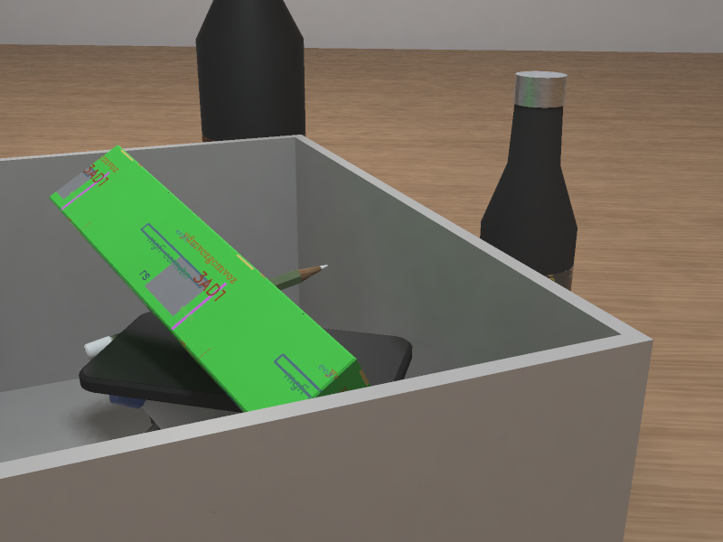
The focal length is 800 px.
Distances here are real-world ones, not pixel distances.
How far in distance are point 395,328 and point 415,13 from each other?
8.105ft

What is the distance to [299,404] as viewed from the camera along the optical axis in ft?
0.79

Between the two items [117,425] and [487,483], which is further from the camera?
[117,425]

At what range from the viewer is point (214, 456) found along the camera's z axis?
228mm

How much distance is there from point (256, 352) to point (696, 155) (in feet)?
3.78

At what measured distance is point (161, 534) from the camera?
0.23 metres

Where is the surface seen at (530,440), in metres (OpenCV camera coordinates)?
(0.058, 0.058, 0.276)

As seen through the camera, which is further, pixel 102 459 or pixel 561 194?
pixel 561 194

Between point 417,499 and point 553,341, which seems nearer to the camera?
point 417,499

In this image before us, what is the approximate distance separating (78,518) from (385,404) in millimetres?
92

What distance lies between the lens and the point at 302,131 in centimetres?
67.6

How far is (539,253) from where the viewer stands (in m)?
0.48

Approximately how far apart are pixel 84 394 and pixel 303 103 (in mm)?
289

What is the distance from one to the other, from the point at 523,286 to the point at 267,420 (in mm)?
149

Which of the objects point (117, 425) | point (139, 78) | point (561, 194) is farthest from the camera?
point (139, 78)

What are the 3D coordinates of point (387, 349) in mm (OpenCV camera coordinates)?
(12, 38, 388)

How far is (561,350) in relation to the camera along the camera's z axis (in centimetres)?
27.5

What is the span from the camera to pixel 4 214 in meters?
0.54

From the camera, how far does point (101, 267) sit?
576 mm

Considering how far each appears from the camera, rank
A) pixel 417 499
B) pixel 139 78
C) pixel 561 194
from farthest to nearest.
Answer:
pixel 139 78
pixel 561 194
pixel 417 499

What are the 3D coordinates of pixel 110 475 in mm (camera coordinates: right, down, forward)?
(-68, 55, 218)

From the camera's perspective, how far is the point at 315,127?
1.50m

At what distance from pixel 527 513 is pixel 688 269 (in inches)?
23.85
